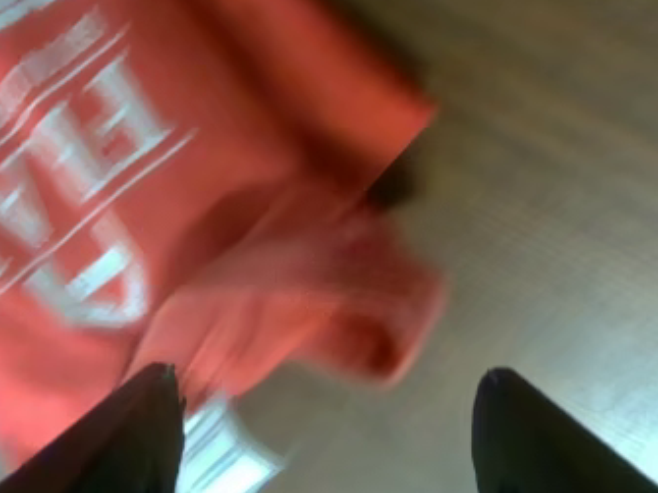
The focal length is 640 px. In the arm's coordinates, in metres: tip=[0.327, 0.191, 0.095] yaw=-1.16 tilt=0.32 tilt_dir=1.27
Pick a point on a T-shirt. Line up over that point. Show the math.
T-shirt: pixel (54, 124)
Spot straight below the gripper: (392, 247)
Gap right in the image ≈ -0.091 m
Gap up in the image ≈ 0.027 m
Image right, in the arm's axes = (cos(yaw), sin(yaw)) = (cos(-1.16), sin(-1.16)) = (0.399, -0.917)
Image up, in the arm's axes = (-sin(yaw), cos(yaw)) = (0.917, 0.399)
Move = gap right × image right + gap up × image up = -0.091 × (0.399, -0.917) + 0.027 × (0.917, 0.399) = (-0.012, 0.094) m
Goal = tip + move = (0.327, 0.191) + (-0.012, 0.094) = (0.315, 0.285) m
Length of the move = √((-0.012)² + 0.094²) = 0.095 m
Lined up to begin with (within 0.02 m)? 0.095 ≥ 0.02, so no
